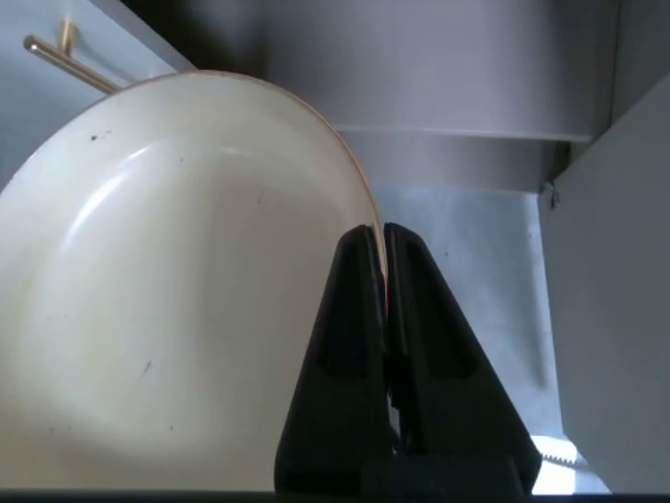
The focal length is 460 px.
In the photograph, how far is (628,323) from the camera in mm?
391

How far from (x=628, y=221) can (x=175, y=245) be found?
377 millimetres

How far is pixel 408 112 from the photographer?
1.767 feet

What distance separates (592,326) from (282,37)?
0.507 meters

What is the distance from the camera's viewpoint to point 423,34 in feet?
1.771

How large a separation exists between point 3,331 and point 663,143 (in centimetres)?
41.0

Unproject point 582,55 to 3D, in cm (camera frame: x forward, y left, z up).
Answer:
(49.1, -27.3, 21.6)

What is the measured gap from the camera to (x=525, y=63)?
506 mm

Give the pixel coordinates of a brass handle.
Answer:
[67,59]

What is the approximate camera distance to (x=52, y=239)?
0.188 m

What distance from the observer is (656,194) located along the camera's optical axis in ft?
1.096

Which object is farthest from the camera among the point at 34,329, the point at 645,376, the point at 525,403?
the point at 525,403

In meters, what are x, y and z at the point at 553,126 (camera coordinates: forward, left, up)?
(0.492, -0.240, 0.137)

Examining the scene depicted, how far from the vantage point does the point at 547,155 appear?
0.739 meters

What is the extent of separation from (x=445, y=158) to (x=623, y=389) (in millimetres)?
474

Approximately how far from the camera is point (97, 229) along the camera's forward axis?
19.3 centimetres

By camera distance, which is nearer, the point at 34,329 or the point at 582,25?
the point at 34,329

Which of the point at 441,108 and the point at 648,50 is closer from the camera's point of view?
the point at 648,50
